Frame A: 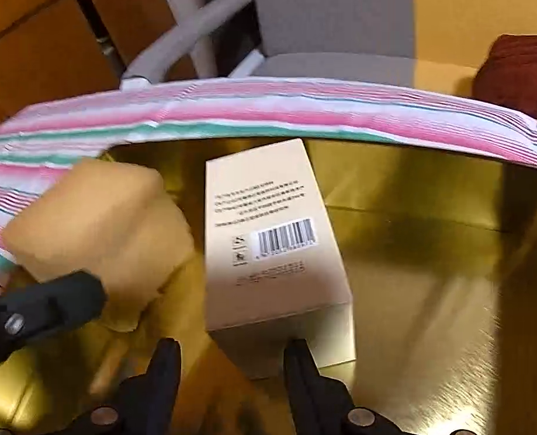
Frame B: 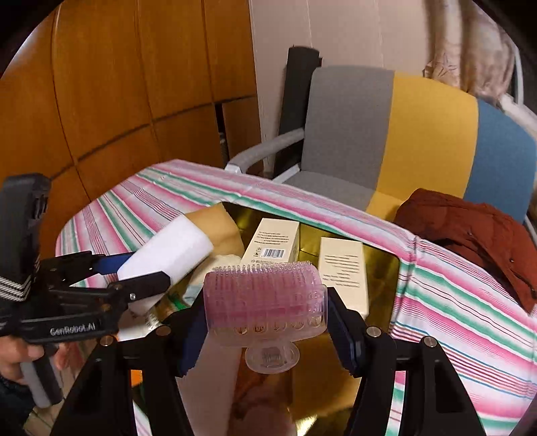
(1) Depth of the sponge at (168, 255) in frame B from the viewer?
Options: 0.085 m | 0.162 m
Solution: 0.162 m
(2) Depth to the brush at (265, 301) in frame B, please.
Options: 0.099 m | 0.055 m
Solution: 0.099 m
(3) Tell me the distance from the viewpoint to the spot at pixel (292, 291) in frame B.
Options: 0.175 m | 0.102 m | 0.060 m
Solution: 0.102 m
